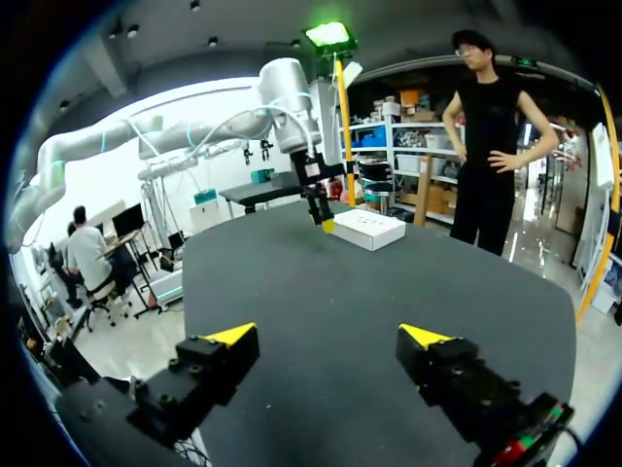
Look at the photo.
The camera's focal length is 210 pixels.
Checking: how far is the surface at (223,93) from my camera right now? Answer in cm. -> 229.8
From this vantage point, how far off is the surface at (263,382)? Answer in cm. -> 21.3
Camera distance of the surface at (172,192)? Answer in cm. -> 241.7
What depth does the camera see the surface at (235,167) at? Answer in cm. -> 294.1
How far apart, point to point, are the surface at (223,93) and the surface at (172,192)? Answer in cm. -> 180.4
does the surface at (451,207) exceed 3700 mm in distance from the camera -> No
